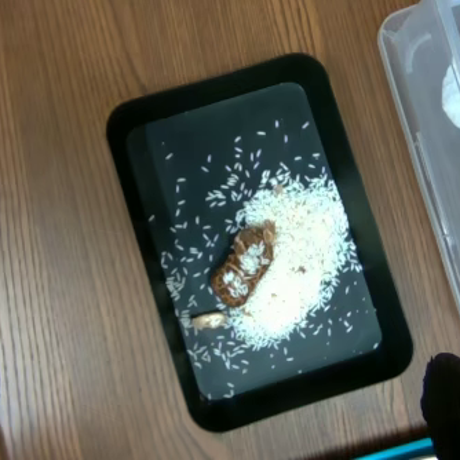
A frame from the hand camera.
To reach the black tray at (267, 102), the hand has to go right.
The depth at the black tray at (267, 102) is 0.399 m.
